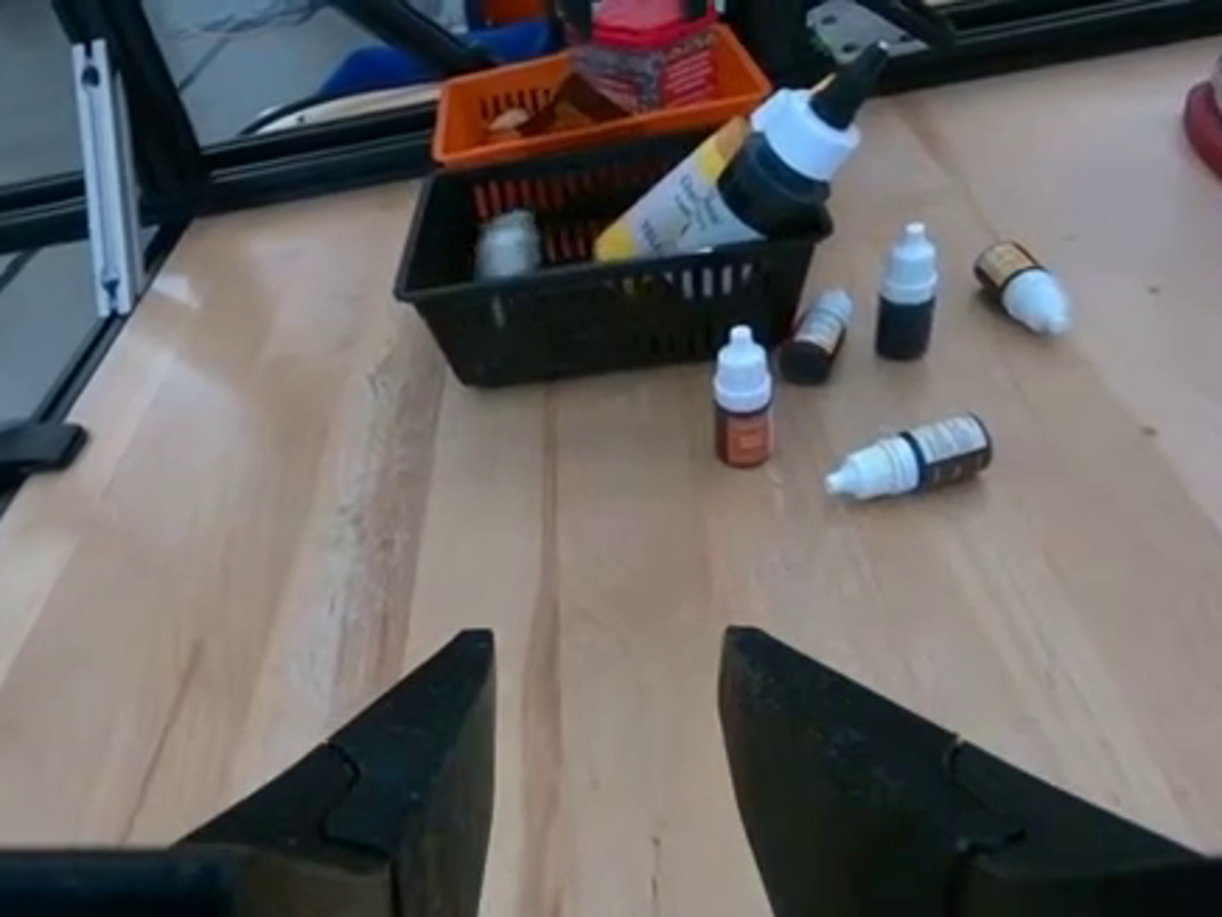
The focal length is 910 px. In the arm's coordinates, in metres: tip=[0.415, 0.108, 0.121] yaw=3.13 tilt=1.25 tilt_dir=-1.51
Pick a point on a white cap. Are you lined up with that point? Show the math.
White cap: pixel (741, 399)
Spot straight below the gripper: below the picture
Gap right in the picture ≈ 0.043 m
Gap up in the picture ≈ 0.178 m
Picture right, in the arm's axes = (cos(yaw), sin(yaw)) = (cos(3.13), sin(3.13)) = (-1.000, 0.012)
Picture up, in the arm's axes = (-sin(yaw), cos(yaw)) = (-0.012, -1.000)
Move = gap right × picture right + gap up × picture up = 0.043 × (-1.000, 0.012) + 0.178 × (-0.012, -1.000) = (-0.045, -0.177) m
Goal = tip + move = (0.415, 0.108) + (-0.045, -0.177) = (0.370, -0.069) m
Length of the move = √((-0.045)² + (-0.177)²) = 0.183 m
Lined up (within 0.02 m)? 0.183 ≥ 0.02, so no
